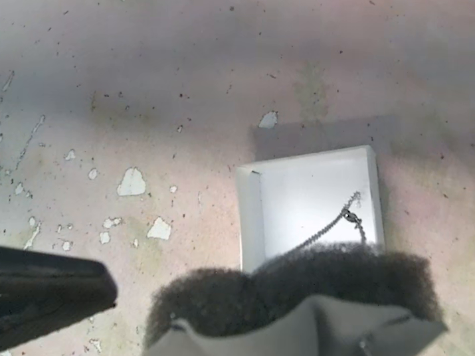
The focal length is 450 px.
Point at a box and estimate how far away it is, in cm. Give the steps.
Position in the image: (293, 193)
Edge pixels: (240, 219), (378, 197)
Apparent size = sqrt((378 - 240)^2 + (219 - 197)^2) = 140 px
Actual size: about 8.0 cm
Distance from the camera = focal length * actual size / apparent size = 450 * 8.0 / 140 = 25.7 cm
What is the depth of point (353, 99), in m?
0.260
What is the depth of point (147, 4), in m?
0.311
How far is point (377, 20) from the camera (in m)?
0.262
